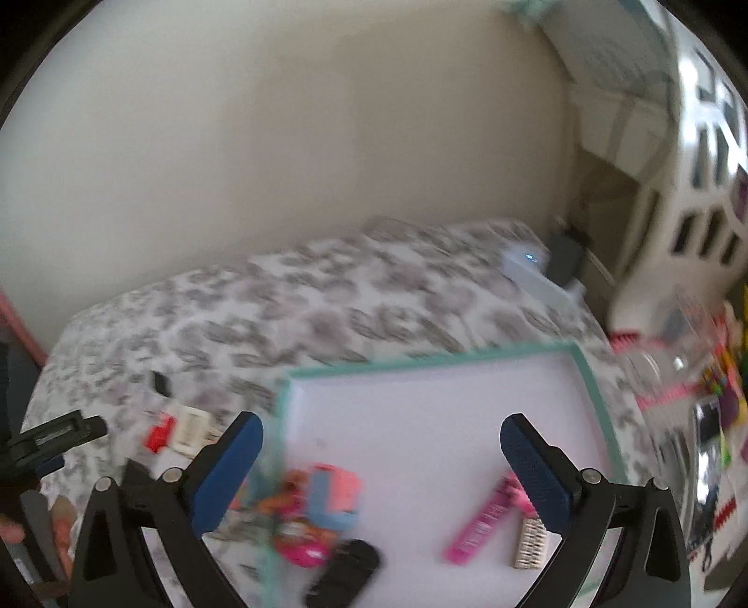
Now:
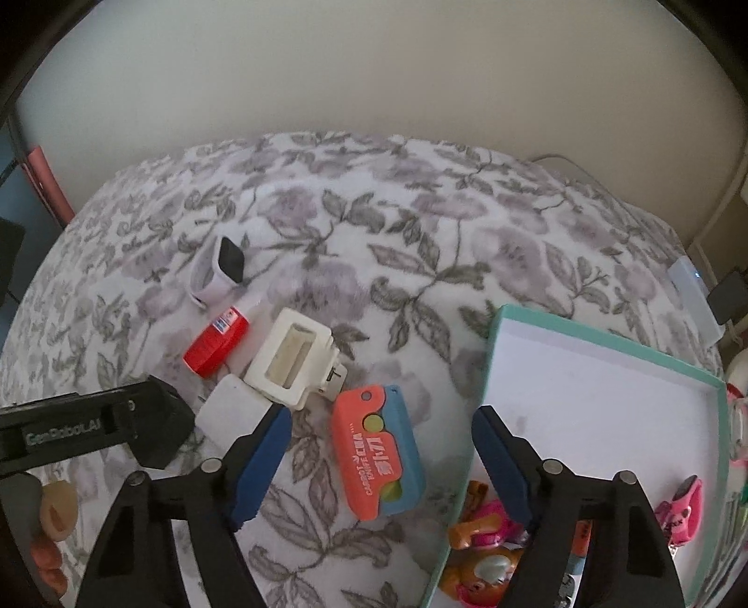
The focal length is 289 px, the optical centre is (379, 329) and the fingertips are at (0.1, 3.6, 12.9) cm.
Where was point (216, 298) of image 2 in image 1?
[156, 408]
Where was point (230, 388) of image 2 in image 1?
[166, 454]
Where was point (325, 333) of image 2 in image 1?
[206, 415]
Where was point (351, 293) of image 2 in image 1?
[220, 389]
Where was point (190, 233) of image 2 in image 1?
[136, 368]
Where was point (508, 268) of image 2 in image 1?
[317, 340]
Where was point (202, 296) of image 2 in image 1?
[150, 409]
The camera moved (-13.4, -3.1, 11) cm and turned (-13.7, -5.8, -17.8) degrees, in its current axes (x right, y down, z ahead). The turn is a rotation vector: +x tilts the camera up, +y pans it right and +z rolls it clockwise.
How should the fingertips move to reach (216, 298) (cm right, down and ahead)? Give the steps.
Same point in image 1: (156, 408)
Lens distortion: too large to triangulate
Depth ≈ 20.1 cm
Right of the camera ≈ -12.9 cm
Down from the camera ≈ -2.5 cm
From the fingertips = (right, down, depth) − fingertips = (-12.9, -2.5, 20.1) − (0.1, 3.6, 12.9) = (-13.0, -6.1, 7.2) cm
If I closed now, would that point be between the fingertips? no
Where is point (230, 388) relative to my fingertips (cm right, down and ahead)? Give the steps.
Same point in image 1: (166, 454)
Lens distortion: too large to triangulate
Depth ≈ 14.7 cm
Right of the camera ≈ -8.5 cm
Down from the camera ≈ 3.4 cm
From the fingertips = (right, down, depth) − fingertips = (-8.5, 3.4, 14.7) − (0.1, 3.6, 12.9) = (-8.6, -0.2, 1.8) cm
If I closed now, would that point be between the fingertips? no
